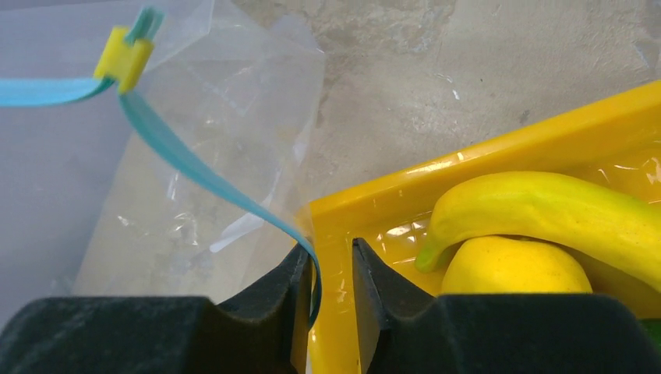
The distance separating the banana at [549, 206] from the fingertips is 0.106m.
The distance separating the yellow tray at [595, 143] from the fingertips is 0.159m.
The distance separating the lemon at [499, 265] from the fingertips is 0.087m.
